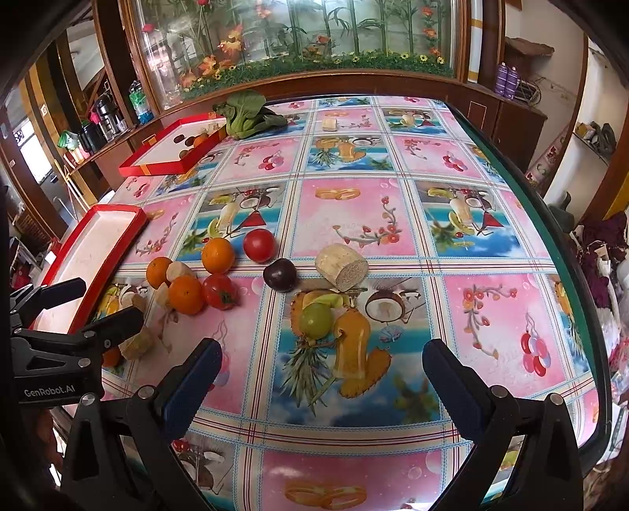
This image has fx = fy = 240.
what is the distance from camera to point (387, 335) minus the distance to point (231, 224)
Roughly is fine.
-0.09 m

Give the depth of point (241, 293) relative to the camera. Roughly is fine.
0.22 m

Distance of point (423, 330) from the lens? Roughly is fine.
0.18 m

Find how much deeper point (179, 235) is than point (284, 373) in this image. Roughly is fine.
0.10 m

